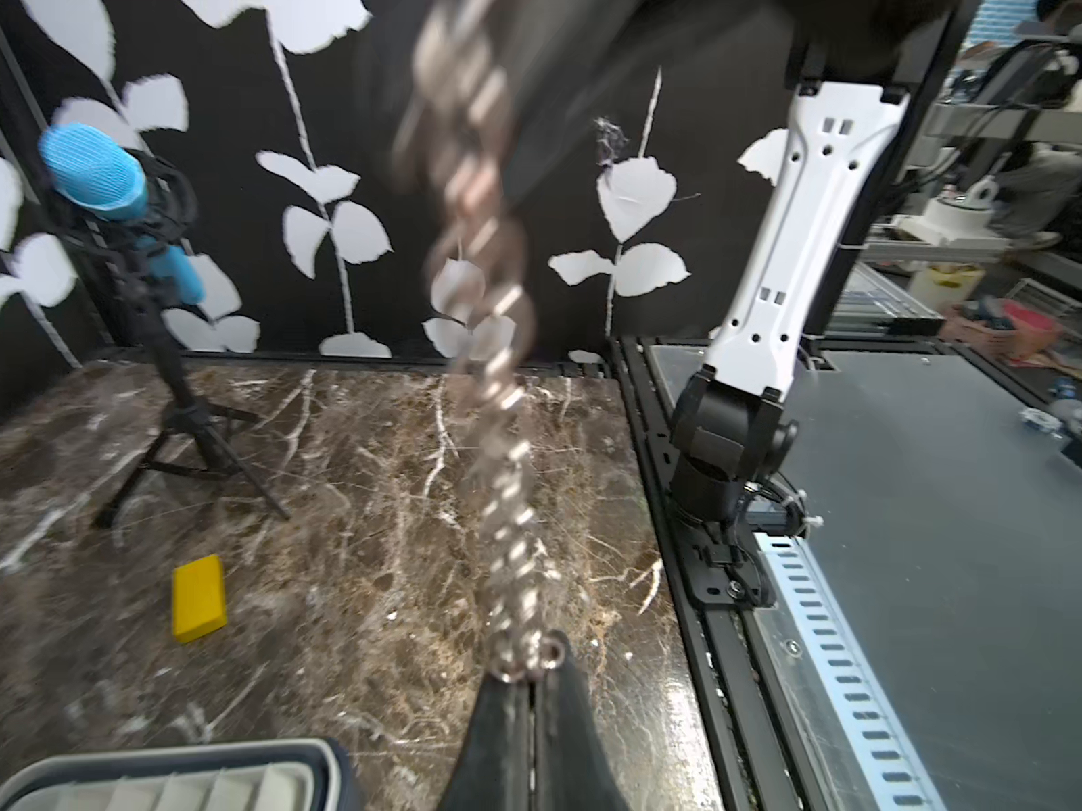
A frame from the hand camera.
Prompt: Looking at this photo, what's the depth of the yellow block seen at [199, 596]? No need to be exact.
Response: About 35 cm

